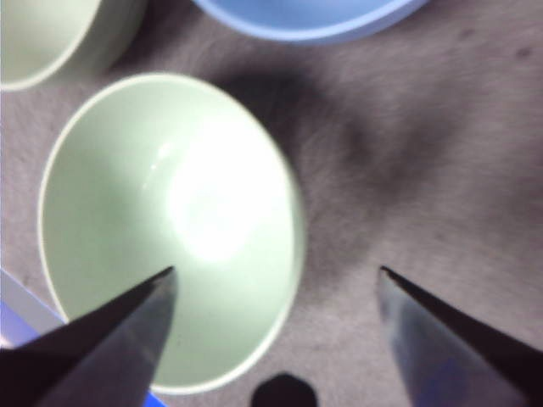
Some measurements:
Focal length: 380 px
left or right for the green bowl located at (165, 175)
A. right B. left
B
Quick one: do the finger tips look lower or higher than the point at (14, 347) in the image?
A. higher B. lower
A
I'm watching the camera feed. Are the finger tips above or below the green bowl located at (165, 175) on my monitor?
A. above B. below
B
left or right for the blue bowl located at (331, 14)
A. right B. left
A
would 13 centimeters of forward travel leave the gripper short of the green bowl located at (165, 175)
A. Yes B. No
B
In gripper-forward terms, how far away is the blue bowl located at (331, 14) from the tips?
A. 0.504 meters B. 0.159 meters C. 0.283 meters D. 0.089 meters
D
